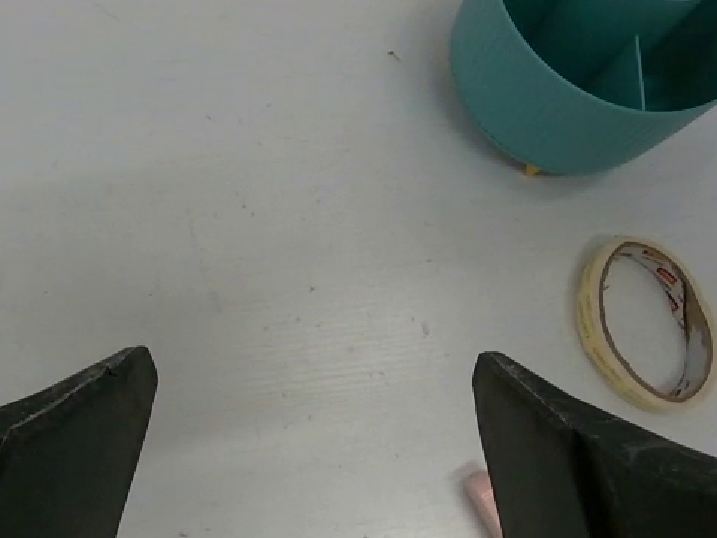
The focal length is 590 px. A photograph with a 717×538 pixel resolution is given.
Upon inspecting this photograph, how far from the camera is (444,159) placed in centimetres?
37.2

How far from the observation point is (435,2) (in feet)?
1.324

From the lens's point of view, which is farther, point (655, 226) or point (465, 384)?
point (655, 226)

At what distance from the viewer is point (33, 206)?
32.3cm

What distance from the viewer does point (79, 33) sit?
1.169ft

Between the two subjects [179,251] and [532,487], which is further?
[179,251]

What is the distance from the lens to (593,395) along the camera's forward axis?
0.346 m

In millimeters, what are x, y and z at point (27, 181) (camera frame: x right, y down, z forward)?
(-188, -50, 326)

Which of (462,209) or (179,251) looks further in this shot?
(462,209)

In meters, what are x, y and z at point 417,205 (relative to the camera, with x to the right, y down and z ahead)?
(0.036, -0.038, 0.361)

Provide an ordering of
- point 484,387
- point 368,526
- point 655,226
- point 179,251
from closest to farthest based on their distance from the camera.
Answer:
point 484,387 < point 368,526 < point 179,251 < point 655,226

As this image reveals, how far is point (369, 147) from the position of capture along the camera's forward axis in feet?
1.201

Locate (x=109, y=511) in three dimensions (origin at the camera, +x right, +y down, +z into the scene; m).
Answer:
(-0.052, 0.051, 0.119)

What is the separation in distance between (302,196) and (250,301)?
71 mm

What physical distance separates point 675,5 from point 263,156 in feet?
0.728

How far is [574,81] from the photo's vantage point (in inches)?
13.39

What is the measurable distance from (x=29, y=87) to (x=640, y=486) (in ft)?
1.245

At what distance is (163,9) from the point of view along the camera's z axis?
0.370 metres

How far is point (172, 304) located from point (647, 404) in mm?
276

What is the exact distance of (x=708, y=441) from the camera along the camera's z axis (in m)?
0.349

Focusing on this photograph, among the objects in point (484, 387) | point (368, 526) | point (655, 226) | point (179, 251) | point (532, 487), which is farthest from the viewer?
point (655, 226)

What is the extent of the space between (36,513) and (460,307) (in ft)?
0.924

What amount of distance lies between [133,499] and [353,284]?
16.5 cm
